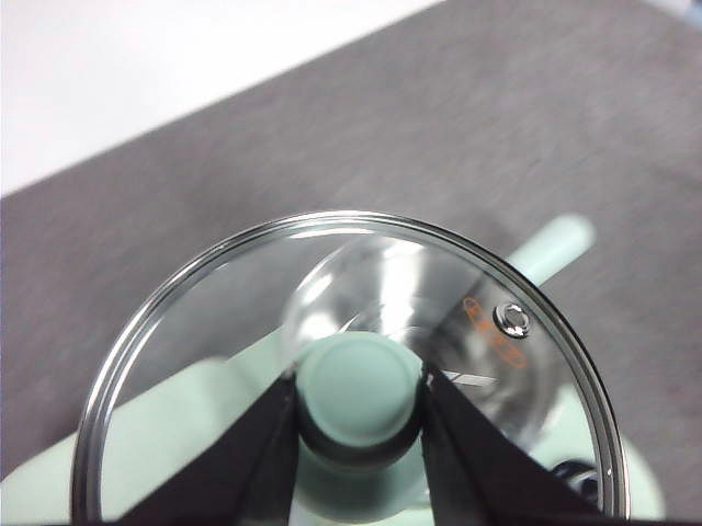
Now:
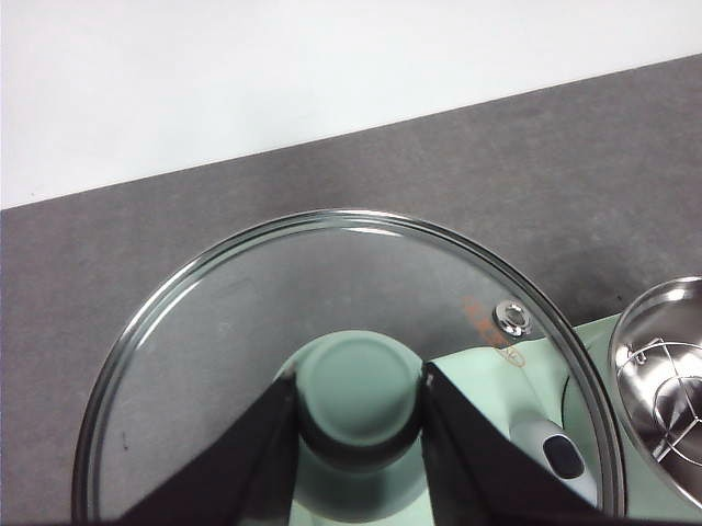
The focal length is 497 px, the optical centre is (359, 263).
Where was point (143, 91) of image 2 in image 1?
out of view
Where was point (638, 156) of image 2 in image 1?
[380, 120]
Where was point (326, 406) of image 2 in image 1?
moved
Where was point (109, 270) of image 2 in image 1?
out of view
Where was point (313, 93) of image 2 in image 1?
[5, 132]
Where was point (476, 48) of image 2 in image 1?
[181, 46]
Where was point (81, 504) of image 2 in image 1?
on the gripper
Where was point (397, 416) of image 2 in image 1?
moved
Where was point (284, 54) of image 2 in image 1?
out of view
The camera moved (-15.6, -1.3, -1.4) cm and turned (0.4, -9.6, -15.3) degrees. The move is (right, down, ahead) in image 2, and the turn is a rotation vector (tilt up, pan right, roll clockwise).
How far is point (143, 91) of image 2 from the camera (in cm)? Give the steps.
In image 1: out of view, so can't triangulate
Depth ~ 46.5 cm
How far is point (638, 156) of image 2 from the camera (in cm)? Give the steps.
In image 1: (380, 120)
Lens distortion: small
Without the rotation = (380, 120) rotated by (-0.4, 9.6, 15.3) degrees = (502, 142)
Shift in x = 502 - 638 = -136 px
Pixels from centre = 502 - 359 = 143 px
Depth = (focal length * move right - pixels from centre * move ahead) / shift = (497 * (-15.6) - 143 * (-1.4)) / (-136) = (-7753.2 - (-200.2)) / (-136) = -7553 / (-136) = 55.5 cm
